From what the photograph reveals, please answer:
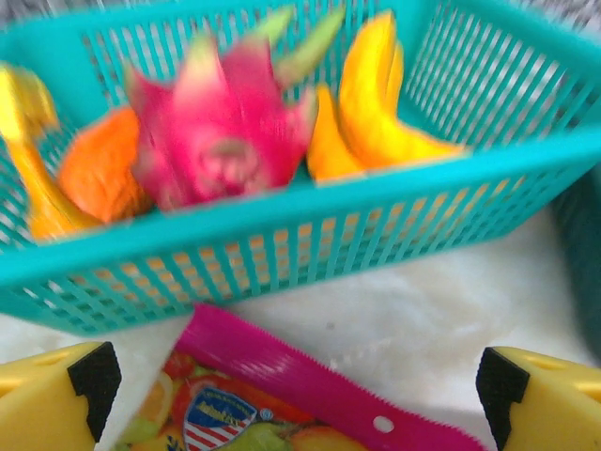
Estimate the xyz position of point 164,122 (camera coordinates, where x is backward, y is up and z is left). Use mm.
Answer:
(-193, 56, 68)

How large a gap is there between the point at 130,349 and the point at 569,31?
1.012 feet

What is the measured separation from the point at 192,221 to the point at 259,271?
0.066 meters

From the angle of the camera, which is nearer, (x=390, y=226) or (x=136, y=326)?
(x=390, y=226)

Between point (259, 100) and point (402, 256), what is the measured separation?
12.2 cm

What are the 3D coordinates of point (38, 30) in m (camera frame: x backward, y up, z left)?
(-0.269, 0.146, 0.188)

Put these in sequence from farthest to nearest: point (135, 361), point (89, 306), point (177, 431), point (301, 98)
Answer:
1. point (301, 98)
2. point (135, 361)
3. point (89, 306)
4. point (177, 431)

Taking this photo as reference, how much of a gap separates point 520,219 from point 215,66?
19.3 centimetres

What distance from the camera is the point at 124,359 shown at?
20.2cm

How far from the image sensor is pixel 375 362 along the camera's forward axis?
0.194 metres

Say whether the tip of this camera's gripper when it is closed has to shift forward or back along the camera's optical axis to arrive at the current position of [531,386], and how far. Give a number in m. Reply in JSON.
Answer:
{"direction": "back", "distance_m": 0.019}

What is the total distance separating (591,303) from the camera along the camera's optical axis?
0.639 ft

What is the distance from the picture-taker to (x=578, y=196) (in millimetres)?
211

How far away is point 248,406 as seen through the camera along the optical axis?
0.157m

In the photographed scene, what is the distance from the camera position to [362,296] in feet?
0.726

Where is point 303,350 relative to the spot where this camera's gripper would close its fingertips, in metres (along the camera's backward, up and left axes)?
(-0.107, -0.032, -0.004)

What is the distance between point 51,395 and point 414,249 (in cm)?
18.6

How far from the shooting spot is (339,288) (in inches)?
8.89

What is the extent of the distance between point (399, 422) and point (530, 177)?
0.123m

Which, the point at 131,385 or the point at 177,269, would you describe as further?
the point at 131,385

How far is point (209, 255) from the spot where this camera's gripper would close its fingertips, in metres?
0.072

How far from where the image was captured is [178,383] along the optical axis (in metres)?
0.167

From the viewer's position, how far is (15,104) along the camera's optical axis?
0.609 feet

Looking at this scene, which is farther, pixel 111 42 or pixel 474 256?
pixel 111 42

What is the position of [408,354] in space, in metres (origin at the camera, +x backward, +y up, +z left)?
(-0.196, -0.067, -0.060)

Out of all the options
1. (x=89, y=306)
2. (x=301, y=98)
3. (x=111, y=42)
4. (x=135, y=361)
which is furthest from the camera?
(x=111, y=42)

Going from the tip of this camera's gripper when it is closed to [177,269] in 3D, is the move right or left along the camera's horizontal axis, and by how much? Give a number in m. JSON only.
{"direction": "left", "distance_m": 0.050}
